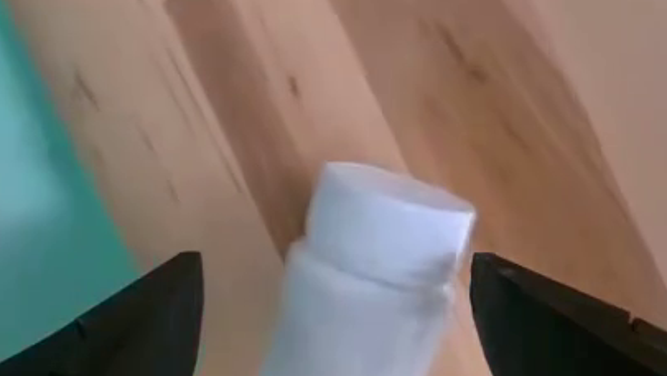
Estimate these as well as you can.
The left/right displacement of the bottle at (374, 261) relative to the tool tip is 0.6 cm right.
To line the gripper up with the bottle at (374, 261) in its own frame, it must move 0.2 cm up.
